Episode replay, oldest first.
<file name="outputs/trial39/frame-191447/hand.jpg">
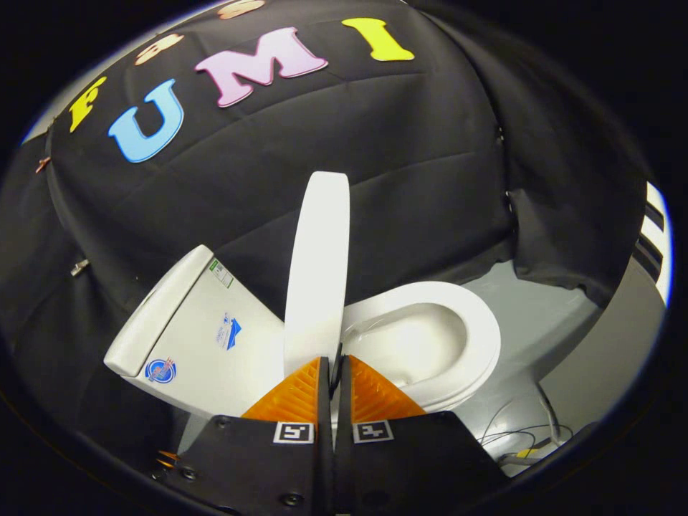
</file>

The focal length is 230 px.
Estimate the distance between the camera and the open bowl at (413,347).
around 53.6 cm
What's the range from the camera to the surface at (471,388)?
around 28.9 cm
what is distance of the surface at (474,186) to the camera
around 75.5 cm
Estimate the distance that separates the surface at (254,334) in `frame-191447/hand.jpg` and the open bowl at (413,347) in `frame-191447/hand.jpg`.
around 38.5 cm
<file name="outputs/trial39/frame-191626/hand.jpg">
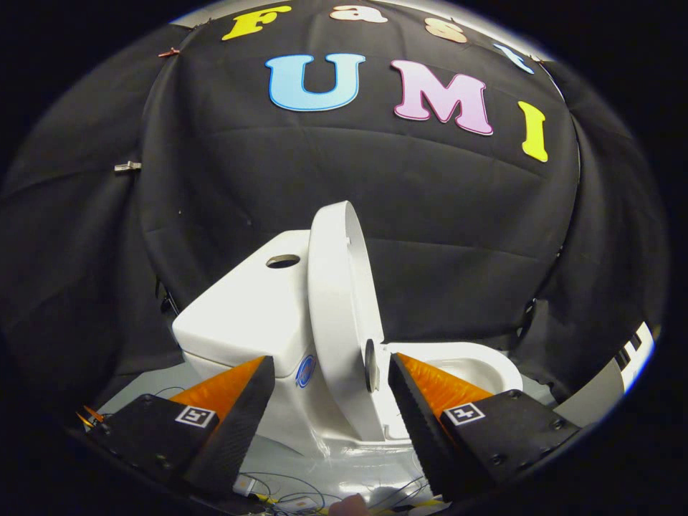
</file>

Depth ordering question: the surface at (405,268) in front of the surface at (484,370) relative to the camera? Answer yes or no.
no
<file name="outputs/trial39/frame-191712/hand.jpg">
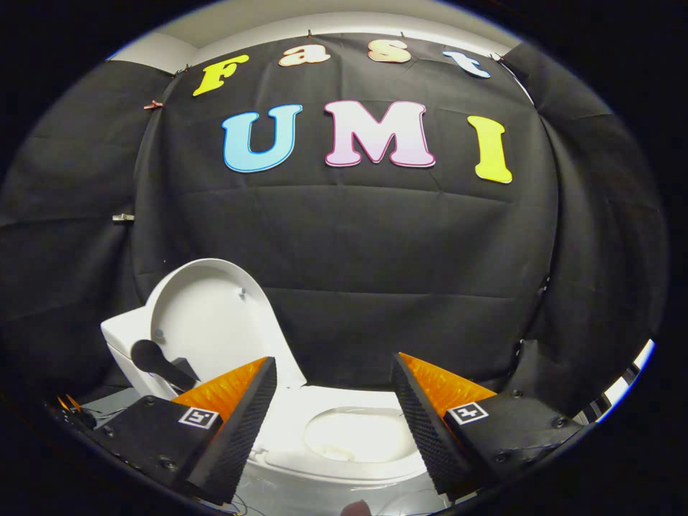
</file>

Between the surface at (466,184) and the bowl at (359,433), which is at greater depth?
the surface at (466,184)
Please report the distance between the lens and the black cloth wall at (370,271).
around 76.1 cm
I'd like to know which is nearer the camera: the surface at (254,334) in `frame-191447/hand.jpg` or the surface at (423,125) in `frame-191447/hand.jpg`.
the surface at (254,334) in `frame-191447/hand.jpg`
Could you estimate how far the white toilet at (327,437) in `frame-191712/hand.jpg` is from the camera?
around 42.5 cm
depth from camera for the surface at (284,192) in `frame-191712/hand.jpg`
around 74.8 cm
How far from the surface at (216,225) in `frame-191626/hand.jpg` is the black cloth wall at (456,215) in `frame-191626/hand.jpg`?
around 83.7 cm
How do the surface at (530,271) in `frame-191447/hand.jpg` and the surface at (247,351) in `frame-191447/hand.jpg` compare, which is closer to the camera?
the surface at (247,351) in `frame-191447/hand.jpg`
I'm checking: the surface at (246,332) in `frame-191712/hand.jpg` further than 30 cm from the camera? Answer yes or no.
yes
